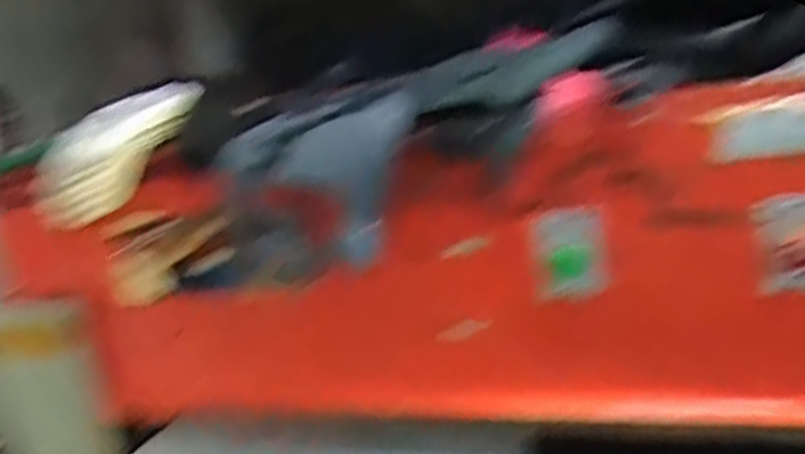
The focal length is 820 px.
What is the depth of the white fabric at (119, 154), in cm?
94.6
